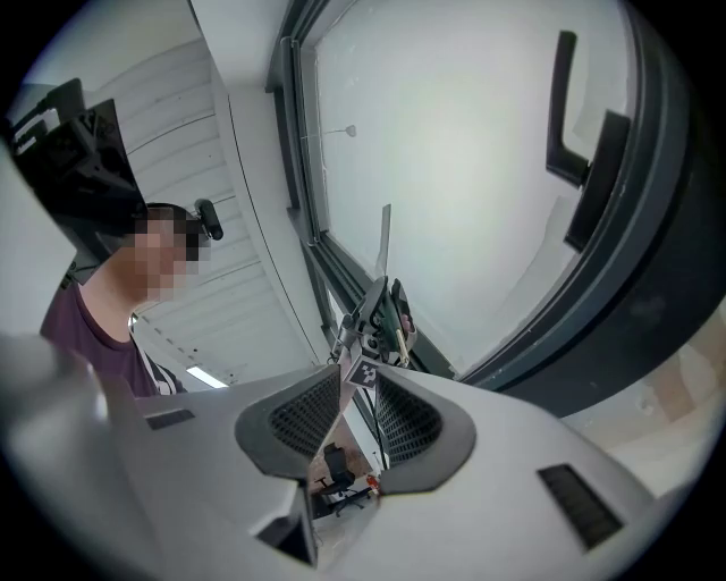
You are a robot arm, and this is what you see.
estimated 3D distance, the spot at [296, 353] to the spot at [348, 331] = 2.787 meters
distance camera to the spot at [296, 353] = 2.633 meters
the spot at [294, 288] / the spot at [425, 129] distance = 1.803 meters
